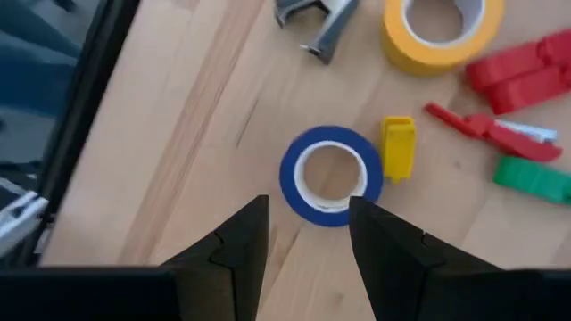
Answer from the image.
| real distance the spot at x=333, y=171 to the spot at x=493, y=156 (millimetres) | 101 |
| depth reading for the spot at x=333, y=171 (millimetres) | 200 |
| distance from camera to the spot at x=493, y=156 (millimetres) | 181 |
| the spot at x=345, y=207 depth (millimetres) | 176 |
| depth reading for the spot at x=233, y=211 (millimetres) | 213 |
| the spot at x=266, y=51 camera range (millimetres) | 203 |
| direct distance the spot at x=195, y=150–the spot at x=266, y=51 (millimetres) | 88 |
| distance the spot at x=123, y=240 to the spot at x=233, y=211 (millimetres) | 96 |
